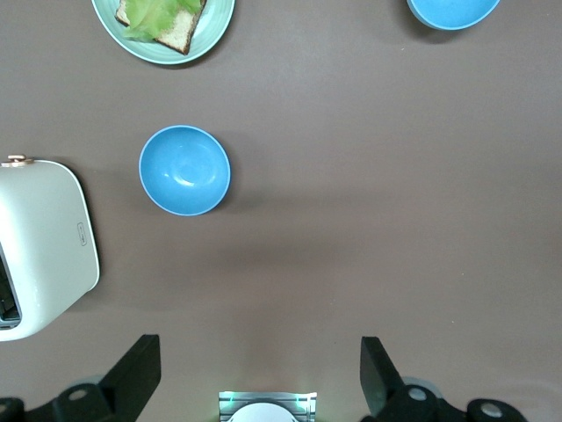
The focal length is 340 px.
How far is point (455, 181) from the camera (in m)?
0.567
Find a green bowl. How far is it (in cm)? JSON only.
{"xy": [213, 21], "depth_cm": 48.7}
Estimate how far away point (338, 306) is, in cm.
62.9
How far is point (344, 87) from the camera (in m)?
0.523
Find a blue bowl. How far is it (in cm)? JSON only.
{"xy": [184, 167], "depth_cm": 53.9}
